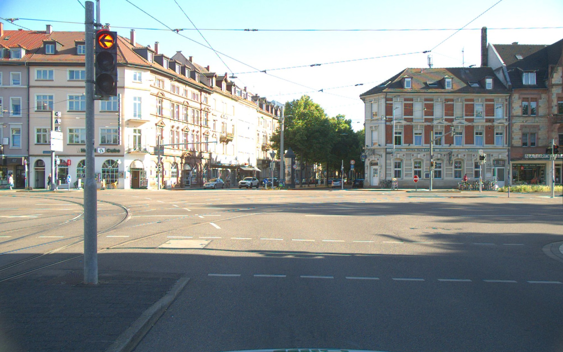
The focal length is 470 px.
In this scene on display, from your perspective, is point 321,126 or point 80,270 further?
point 321,126

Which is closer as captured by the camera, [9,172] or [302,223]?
[302,223]

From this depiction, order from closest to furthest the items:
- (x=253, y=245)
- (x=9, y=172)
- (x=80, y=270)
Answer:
(x=80, y=270)
(x=253, y=245)
(x=9, y=172)

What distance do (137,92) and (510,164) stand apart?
4650cm

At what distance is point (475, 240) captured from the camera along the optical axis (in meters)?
11.2

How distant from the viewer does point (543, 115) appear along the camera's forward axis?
58.2m

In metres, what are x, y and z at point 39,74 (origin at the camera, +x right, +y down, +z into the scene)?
(-29.73, -11.38, 57.14)

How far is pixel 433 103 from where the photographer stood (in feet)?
190

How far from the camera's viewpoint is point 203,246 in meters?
9.34

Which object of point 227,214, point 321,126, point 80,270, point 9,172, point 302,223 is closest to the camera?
point 80,270

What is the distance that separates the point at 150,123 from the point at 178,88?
9.35 metres

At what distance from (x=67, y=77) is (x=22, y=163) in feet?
36.5

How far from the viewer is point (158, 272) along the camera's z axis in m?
7.02

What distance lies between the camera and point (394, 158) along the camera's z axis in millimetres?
57974

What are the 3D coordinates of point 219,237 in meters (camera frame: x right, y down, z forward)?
(-1.50, 1.38, 10.65)

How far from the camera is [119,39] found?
20.2 feet

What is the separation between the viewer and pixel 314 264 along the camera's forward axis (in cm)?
797

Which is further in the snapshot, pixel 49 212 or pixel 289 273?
pixel 49 212

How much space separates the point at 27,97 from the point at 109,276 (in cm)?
5865

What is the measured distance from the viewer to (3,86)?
56871 millimetres

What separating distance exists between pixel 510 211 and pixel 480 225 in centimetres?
559

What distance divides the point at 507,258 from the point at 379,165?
4967cm

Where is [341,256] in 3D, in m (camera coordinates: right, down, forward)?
(1.03, 1.47, 8.82)
